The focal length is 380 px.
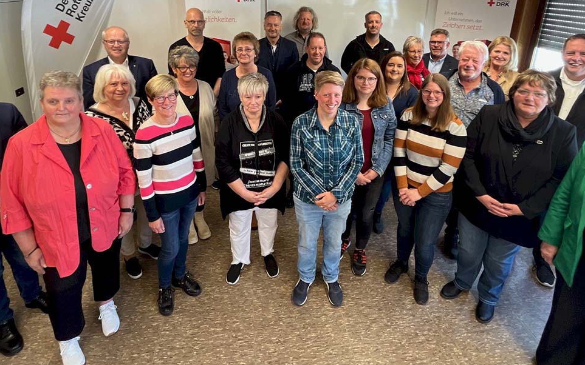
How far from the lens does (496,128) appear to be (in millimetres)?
1863

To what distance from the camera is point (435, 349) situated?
6.68 feet

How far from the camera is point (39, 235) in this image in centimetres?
165

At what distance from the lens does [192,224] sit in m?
2.99

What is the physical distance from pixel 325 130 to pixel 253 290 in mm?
1133

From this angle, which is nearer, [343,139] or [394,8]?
[343,139]

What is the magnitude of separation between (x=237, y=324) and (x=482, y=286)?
1.43 metres

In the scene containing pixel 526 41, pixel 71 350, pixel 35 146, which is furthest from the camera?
pixel 526 41

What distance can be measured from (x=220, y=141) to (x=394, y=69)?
3.68 ft

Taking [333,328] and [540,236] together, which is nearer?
[540,236]

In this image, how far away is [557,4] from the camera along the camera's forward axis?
391 cm

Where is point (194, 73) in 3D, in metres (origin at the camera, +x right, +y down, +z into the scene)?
(-0.64, -0.72, 2.51)

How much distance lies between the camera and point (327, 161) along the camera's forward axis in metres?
2.03

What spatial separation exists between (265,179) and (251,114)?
0.38m

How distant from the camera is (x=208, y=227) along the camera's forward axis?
9.96ft

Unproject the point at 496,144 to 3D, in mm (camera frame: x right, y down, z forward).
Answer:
(1009, -189, 1859)

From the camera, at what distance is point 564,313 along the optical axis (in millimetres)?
1723

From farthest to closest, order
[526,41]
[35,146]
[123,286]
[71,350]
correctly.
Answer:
1. [526,41]
2. [123,286]
3. [71,350]
4. [35,146]

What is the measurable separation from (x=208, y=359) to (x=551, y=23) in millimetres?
4643

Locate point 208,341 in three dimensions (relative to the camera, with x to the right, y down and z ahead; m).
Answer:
(-0.44, 0.84, 2.09)

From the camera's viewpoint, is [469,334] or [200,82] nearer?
[469,334]

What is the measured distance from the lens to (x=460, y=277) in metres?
2.37

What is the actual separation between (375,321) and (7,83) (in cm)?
367
